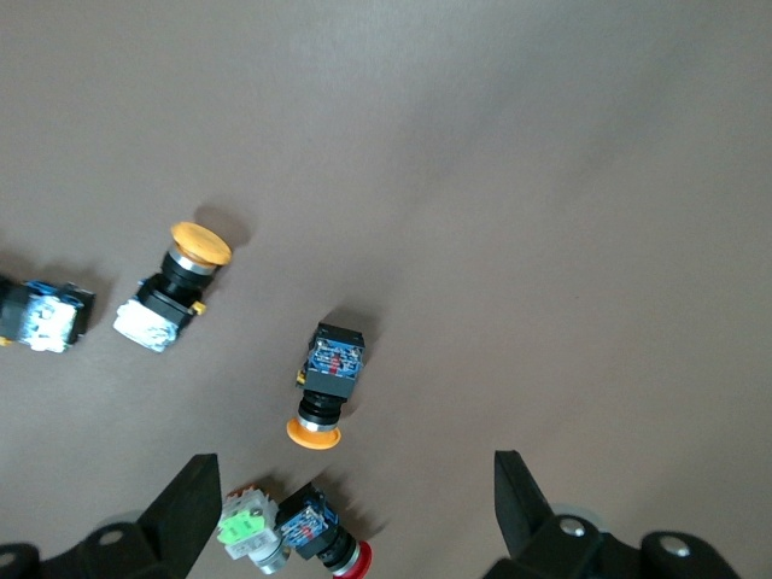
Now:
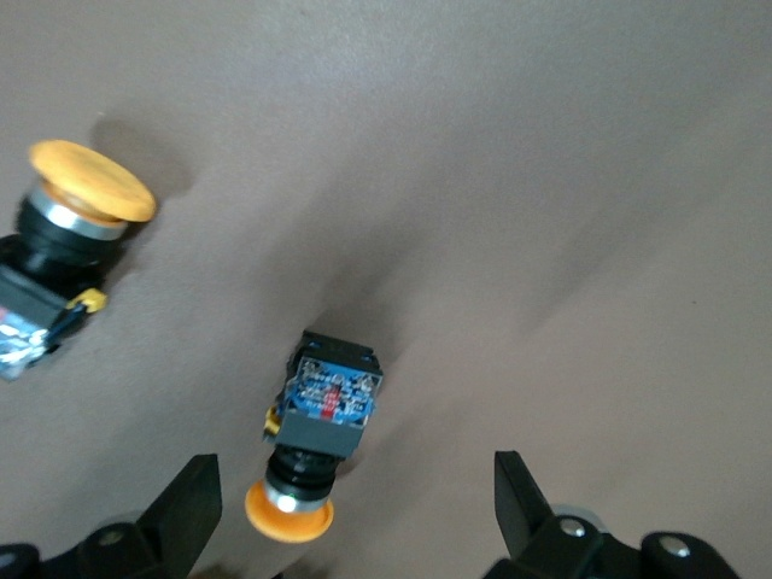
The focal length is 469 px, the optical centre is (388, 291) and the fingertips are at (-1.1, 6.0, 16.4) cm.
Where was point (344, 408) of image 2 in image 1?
[342, 367]
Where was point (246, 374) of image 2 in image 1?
[284, 350]
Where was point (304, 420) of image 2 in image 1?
[319, 375]
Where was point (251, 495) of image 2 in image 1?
[290, 424]
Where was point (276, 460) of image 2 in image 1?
[304, 400]
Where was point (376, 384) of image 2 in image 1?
[362, 353]
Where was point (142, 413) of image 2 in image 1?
[223, 375]
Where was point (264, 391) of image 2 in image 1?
[296, 360]
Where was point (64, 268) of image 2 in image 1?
[185, 291]
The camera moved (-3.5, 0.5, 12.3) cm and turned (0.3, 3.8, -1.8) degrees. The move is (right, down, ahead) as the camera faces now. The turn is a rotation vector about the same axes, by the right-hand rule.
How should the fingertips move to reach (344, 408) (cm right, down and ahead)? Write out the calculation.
Same point in image 1: (342, 367)
Lens distortion: small
Corrected for the turn = (342, 367) rotated by (-0.3, -3.8, 1.8) degrees = (308, 368)
Disparity in y = 368 - 408 = -40 px
Pixels from centre = 368 - 291 = 77 px
Depth = (focal length * move down - pixels from centre * move ahead) / disparity = (469 * 0.5 - 77 * 12.3) / (-40) = (234.5 - 947.1) / (-40) = -712.6 / (-40) = 17.8 cm
Right of the camera = (x - centre x) * depth / focal length = (344 - 388) * 17.8 / 469 = -1.7 cm
Down from the camera = (y - centre y) * depth / focal length = (408 - 291) * 17.8 / 469 = 4.4 cm
From the fingertips = (right, down, depth) - fingertips = (-1.7, 4.4, 17.8) - (-1.1, 6.0, 16.4) = (-0.6, -1.6, 1.4) cm
Would closing now pinch that exact spot? no
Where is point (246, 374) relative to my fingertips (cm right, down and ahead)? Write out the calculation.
Same point in image 1: (284, 350)
Lens distortion: small
Corrected for the turn = (284, 350) rotated by (-0.3, -3.8, 1.8) degrees = (249, 350)
Disparity in y = 350 - 374 = -24 px
Pixels from centre = 350 - 291 = 59 px
Depth = (focal length * move down - pixels from centre * move ahead) / disparity = (469 * 0.5 - 59 * 12.3) / (-24) = (234.5 - 725.7) / (-24) = -491.2 / (-24) = 20.5 cm
Right of the camera = (x - centre x) * depth / focal length = (246 - 388) * 20.5 / 469 = -6.2 cm
Down from the camera = (y - centre y) * depth / focal length = (374 - 291) * 20.5 / 469 = 3.6 cm
From the fingertips = (right, down, depth) - fingertips = (-6.2, 3.6, 20.5) - (-1.1, 6.0, 16.4) = (-5.1, -2.4, 4.1) cm
Would closing now pinch that exact spot? no
